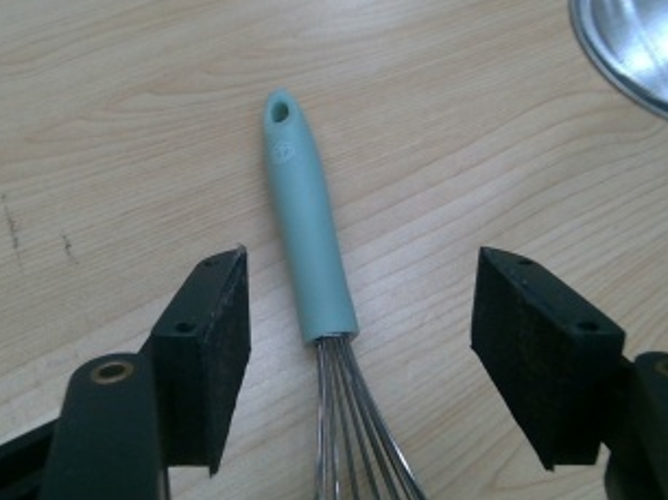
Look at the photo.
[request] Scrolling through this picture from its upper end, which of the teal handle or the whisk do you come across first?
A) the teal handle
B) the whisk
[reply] A
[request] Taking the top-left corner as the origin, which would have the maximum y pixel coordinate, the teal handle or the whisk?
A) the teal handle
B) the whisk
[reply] B
